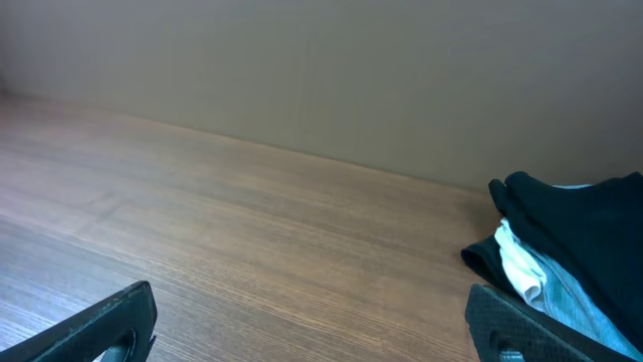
- gap fingertips the black cloth seen at (579,224): 0.425 meters
- fingertip-to-dark cloth seen at (480,255) distance: 0.364 meters
